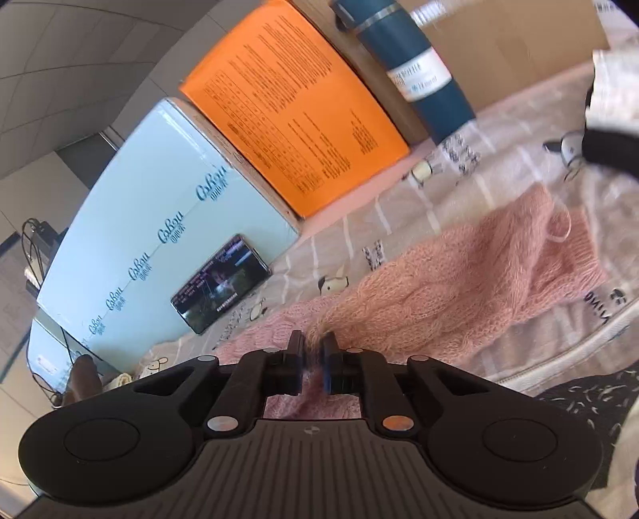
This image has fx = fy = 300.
### If a person looks straight into the lens, is the phone on their right side relative to the blue bottle at (380, 24)?
yes

### Suppose scene points in front of the lens get negative z values. Which object's z is the minimum of the two, the blue bottle at (380, 24) or the phone?
the phone

### If the robot grabbed the blue bottle at (380, 24) when it meant to grab the phone, did it err to the right or left?
right

### A list sorted from nearest to farthest from the camera puts the phone before the blue bottle at (380, 24). Is that order correct or wrong?
wrong

